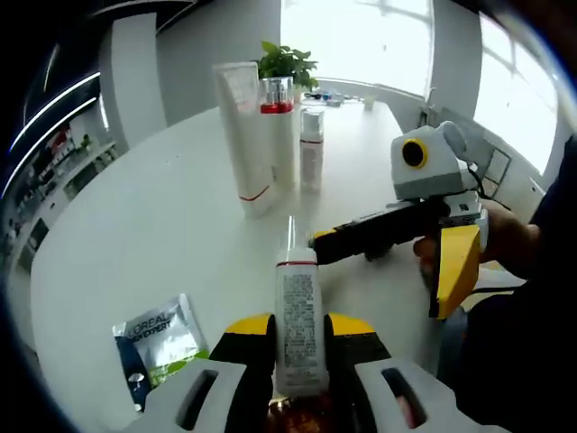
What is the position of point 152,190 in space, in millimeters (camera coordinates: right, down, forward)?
(-302, -76, 310)

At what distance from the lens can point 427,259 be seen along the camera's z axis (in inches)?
6.26

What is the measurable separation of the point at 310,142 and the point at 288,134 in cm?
3.1

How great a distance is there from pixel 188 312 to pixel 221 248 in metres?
0.084

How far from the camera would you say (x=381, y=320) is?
5.89 inches

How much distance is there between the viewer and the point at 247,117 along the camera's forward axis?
0.522 ft

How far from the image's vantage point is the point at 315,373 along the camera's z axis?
77 millimetres

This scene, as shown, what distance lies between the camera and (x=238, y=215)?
250 mm

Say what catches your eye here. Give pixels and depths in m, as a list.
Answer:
- green plant [287,63]: 0.619 m
- red-collared bottle [279,131]: 0.219 m
- tall white tube [243,135]: 0.165 m
- worktop [135,225]: 0.238 m
- printed sachet [158,338]: 0.125 m
- slim white bottle [298,316]: 0.095 m

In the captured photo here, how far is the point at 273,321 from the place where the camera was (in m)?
0.099

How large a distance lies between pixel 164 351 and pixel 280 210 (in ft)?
0.722

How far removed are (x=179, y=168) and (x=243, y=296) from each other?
14.26 inches

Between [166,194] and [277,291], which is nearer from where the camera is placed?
[277,291]

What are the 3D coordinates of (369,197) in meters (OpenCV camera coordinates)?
(0.111, -0.047, 0.278)

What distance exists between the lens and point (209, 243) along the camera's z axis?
0.216 meters

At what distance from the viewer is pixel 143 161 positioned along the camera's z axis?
1.491 ft

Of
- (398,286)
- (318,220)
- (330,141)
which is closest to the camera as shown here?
(398,286)

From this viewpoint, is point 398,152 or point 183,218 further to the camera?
point 183,218
